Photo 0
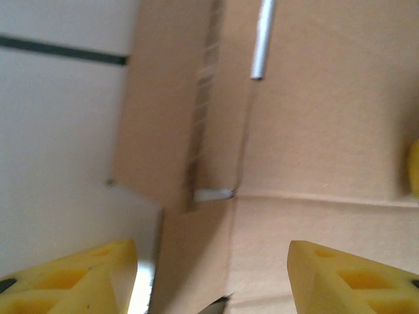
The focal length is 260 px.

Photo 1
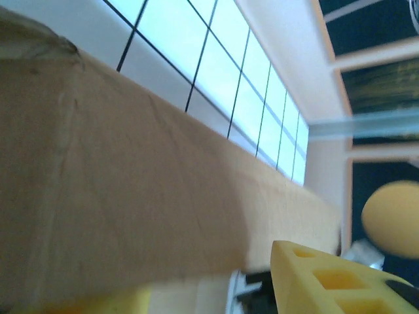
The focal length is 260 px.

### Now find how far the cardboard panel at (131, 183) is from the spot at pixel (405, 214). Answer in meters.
0.751 m

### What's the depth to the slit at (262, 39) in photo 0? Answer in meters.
0.117 m

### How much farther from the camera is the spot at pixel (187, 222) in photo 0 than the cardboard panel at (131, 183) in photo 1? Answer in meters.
0.038 m

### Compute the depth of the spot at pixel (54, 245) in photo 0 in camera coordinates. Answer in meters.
0.088 m

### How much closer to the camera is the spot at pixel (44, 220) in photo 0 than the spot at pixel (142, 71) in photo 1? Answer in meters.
0.186 m

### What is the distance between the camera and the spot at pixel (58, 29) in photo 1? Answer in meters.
0.205 m

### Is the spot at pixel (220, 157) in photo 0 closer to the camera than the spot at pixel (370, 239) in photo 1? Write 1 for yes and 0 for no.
1

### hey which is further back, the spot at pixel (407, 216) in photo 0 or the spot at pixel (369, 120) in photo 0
the spot at pixel (407, 216) in photo 0

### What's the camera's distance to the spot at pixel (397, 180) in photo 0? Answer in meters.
0.175 m

